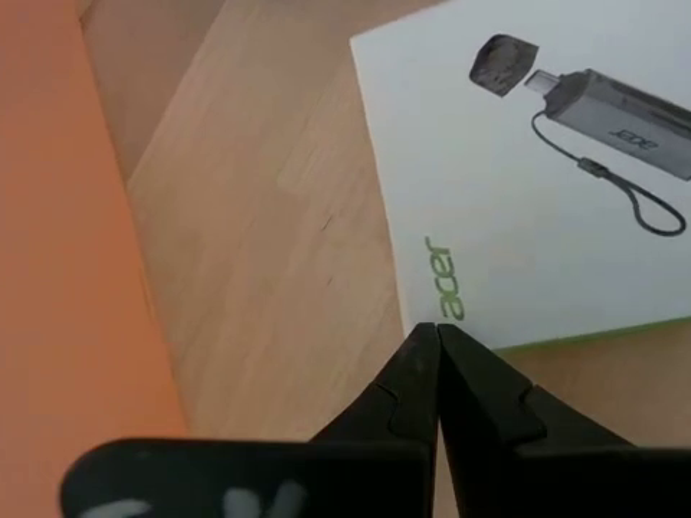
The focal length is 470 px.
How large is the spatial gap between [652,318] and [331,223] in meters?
0.079

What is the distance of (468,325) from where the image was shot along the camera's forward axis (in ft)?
0.329

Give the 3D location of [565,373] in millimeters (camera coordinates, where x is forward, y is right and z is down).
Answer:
(105, 51, 27)

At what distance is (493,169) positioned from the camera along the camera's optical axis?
10.1 cm

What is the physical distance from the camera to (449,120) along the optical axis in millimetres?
106

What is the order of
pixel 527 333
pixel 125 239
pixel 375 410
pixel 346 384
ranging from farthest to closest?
pixel 125 239 > pixel 346 384 > pixel 527 333 > pixel 375 410

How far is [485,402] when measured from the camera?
6.5cm

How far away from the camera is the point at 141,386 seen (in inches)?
5.27

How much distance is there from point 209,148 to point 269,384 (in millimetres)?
71

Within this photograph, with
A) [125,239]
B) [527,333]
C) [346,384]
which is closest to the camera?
[527,333]

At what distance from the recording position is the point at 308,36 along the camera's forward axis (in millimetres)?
139

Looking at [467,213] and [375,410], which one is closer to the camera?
[375,410]

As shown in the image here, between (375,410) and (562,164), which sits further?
(562,164)

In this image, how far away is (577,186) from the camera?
0.312 ft

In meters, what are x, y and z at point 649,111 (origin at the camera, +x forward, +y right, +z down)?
(0.092, 0.063, -0.031)

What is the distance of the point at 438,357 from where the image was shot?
0.275ft

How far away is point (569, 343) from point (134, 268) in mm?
120

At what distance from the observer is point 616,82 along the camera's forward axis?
0.310 ft

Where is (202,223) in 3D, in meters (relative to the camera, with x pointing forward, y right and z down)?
(0.138, -0.041, -0.010)

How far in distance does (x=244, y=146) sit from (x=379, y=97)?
1.80 inches

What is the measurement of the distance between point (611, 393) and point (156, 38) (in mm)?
166

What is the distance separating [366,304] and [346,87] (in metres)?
0.062

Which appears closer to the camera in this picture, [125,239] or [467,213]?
[467,213]
